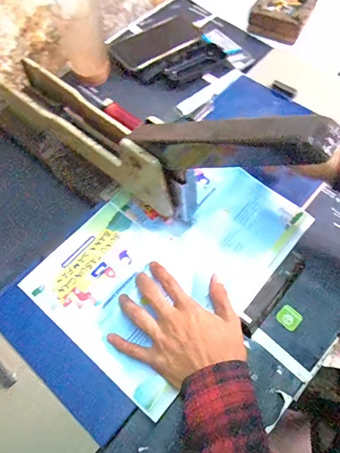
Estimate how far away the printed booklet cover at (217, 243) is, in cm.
45.3
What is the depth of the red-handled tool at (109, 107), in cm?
59.7
